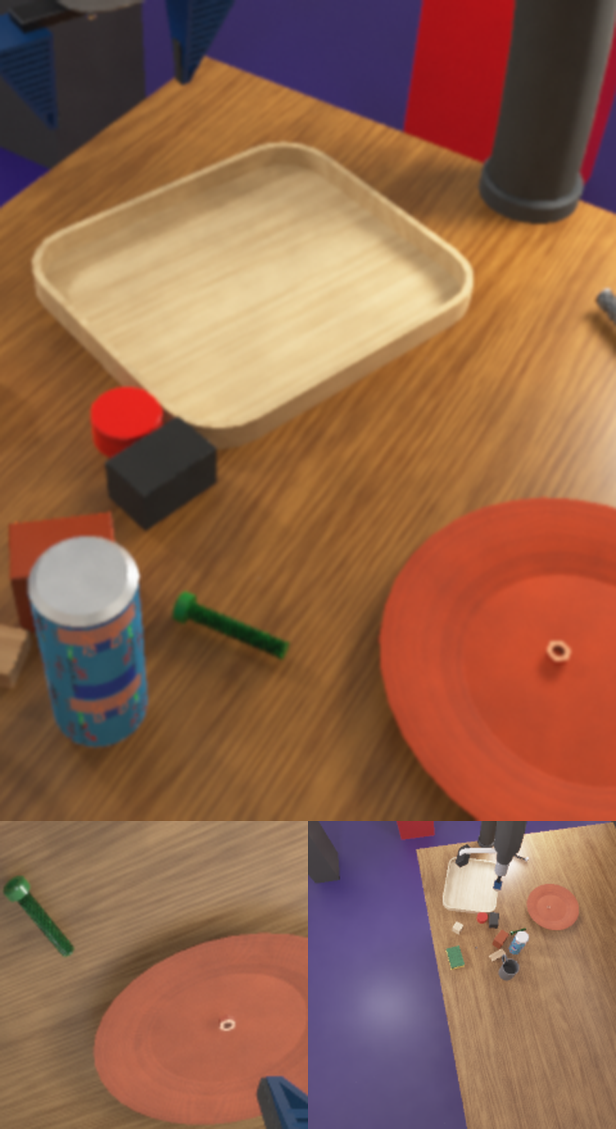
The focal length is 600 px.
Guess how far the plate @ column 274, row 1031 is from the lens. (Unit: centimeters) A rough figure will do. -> 57
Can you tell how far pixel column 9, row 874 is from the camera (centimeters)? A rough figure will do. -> 42
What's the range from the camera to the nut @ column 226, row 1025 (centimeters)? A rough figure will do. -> 55
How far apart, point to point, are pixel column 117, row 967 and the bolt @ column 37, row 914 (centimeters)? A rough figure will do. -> 9
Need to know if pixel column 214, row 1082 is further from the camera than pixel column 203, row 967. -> Yes
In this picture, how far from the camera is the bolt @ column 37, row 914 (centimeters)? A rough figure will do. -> 43
